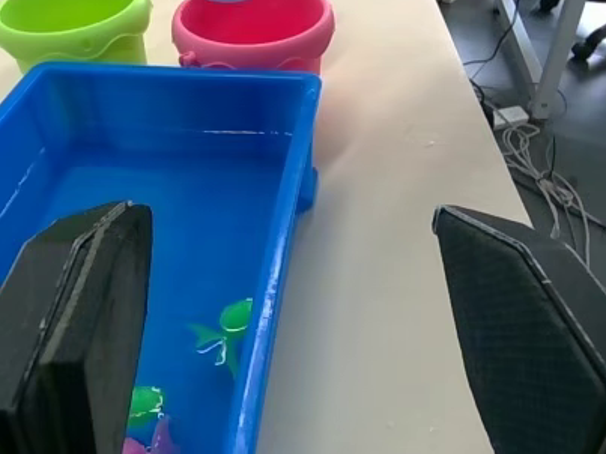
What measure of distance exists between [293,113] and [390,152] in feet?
0.29

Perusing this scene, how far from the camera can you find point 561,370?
6.5 cm

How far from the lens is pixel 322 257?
360 mm

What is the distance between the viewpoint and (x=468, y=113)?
475 mm

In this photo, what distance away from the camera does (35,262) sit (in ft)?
0.22

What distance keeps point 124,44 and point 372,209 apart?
207 millimetres

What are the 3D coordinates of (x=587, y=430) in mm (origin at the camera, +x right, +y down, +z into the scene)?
(28, 20, 61)

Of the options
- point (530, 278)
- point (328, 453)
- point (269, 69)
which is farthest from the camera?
point (269, 69)

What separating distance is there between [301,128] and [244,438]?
0.18 m

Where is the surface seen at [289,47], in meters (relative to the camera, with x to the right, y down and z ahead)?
(-0.009, -0.116, 0.375)

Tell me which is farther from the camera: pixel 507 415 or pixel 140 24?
pixel 140 24

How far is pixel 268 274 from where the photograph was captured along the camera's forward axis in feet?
0.83

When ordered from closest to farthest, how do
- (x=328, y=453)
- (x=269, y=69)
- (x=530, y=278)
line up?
(x=530, y=278)
(x=328, y=453)
(x=269, y=69)

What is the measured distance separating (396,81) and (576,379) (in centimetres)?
46.9

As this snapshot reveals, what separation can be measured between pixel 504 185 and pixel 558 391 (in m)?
0.37

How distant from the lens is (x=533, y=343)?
7.0 cm

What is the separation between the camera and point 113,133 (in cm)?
41.7

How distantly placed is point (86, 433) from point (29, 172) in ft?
1.10

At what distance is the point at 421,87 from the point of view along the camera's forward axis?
500 millimetres

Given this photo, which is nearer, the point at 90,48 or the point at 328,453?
the point at 328,453

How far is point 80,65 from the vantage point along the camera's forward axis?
1.218 ft

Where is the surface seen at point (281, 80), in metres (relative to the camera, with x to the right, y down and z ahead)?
(-0.014, -0.092, 0.368)

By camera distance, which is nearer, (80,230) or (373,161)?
(80,230)
